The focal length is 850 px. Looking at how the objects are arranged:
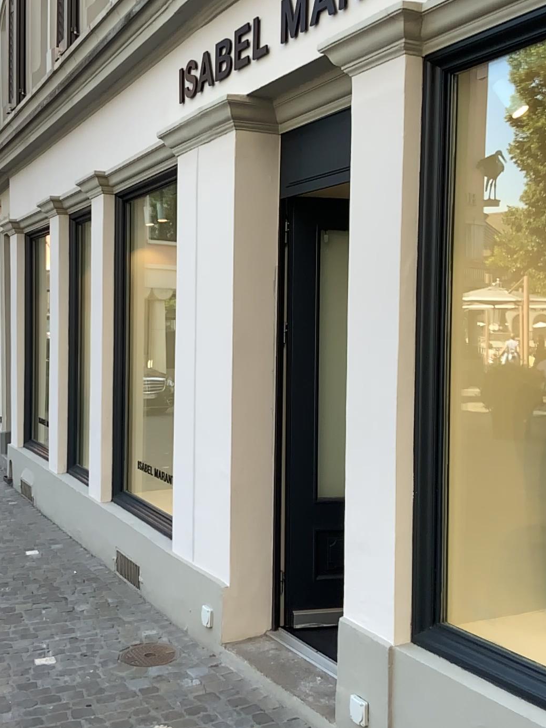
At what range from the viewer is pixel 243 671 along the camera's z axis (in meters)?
3.85

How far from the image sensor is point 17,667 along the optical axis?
3.93 meters

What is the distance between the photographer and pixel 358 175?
10.1ft

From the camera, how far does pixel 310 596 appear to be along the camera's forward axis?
13.9 feet

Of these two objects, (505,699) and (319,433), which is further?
(319,433)

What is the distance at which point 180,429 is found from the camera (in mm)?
4622

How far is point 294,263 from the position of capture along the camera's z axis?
421 centimetres

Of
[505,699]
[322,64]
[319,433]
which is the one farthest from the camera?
[319,433]

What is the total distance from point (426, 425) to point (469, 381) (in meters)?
0.26

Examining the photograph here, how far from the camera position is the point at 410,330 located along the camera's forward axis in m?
2.98

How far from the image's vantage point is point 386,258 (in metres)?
3.05

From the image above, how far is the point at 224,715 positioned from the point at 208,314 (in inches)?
74.7

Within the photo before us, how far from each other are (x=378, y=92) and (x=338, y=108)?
0.73 meters

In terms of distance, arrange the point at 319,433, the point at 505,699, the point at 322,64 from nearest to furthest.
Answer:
the point at 505,699
the point at 322,64
the point at 319,433

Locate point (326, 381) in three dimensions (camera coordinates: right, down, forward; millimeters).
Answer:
(266, 88, 4201)

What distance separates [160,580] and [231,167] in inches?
90.3

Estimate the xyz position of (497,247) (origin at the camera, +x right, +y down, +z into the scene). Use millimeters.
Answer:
(825, -431, 3146)

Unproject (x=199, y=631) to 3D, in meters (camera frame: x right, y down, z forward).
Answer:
(-0.37, 1.36, 4.30)

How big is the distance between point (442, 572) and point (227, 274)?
179 cm

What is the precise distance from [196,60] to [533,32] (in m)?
2.15

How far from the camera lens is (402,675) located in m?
2.96
